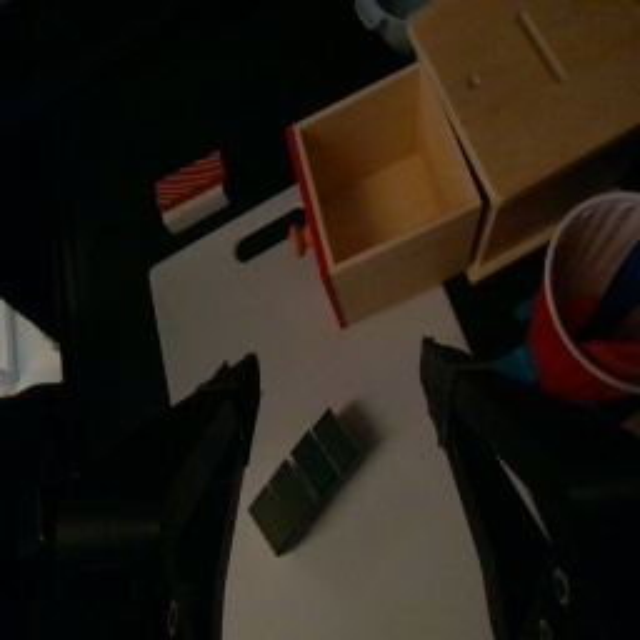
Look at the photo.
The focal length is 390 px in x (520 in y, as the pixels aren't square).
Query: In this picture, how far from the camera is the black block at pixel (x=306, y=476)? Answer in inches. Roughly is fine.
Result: 11 inches
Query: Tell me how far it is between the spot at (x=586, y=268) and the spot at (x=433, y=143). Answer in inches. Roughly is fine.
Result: 5 inches
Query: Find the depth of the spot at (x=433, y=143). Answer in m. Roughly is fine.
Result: 0.33 meters
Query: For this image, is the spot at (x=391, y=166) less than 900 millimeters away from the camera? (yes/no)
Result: yes
